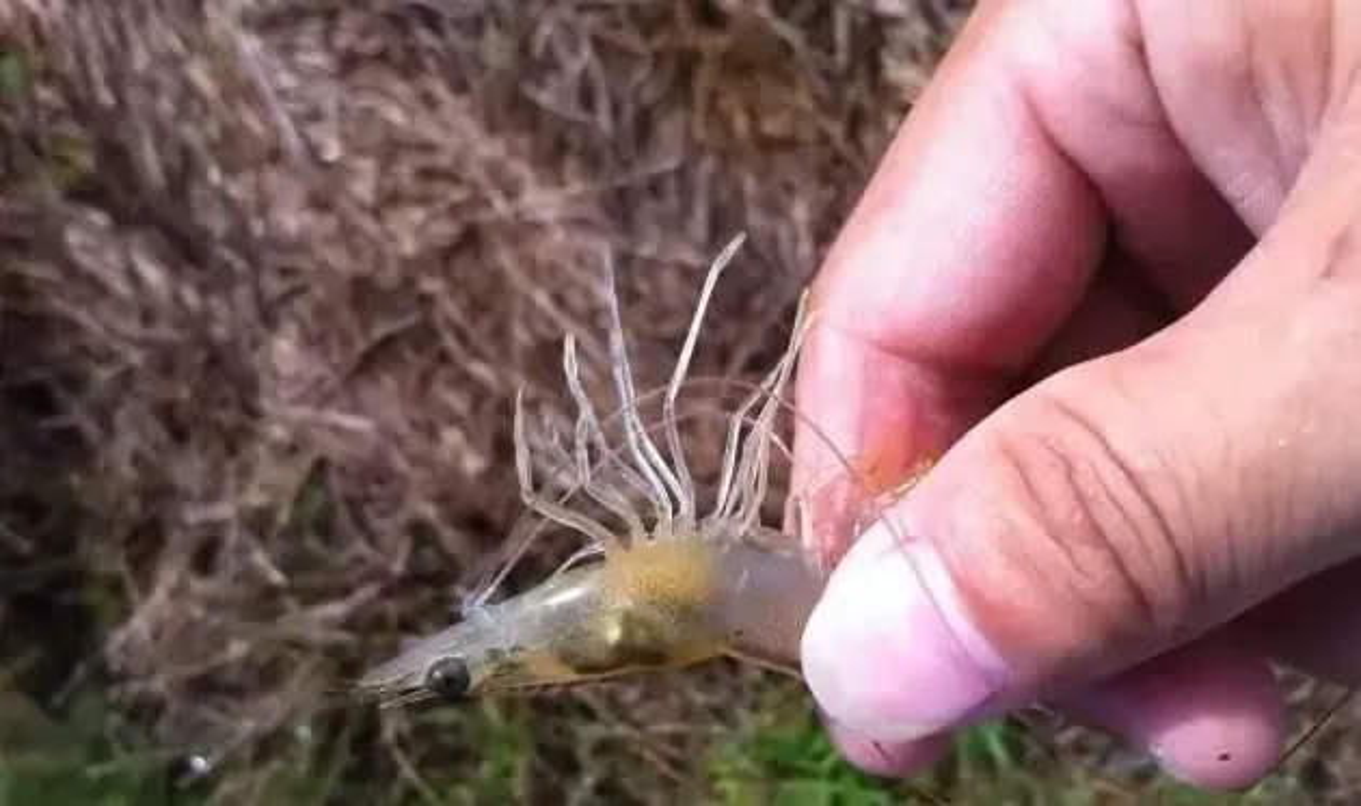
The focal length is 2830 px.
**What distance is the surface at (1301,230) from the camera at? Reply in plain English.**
Measured from the camera, the surface at (1301,230) is 20.6 cm away.

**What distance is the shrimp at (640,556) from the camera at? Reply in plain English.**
Measured from the camera, the shrimp at (640,556) is 22.2 cm away.

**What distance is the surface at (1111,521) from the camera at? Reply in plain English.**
Measured from the camera, the surface at (1111,521) is 20.2 cm away.

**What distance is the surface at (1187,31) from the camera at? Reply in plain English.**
Measured from the camera, the surface at (1187,31) is 24.5 cm away.

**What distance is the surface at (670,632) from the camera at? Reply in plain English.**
Measured from the camera, the surface at (670,632) is 21.9 cm away.

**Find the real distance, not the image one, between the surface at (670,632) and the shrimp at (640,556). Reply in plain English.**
Measured in 3D, the distance from the surface at (670,632) to the shrimp at (640,556) is 0.7 cm.

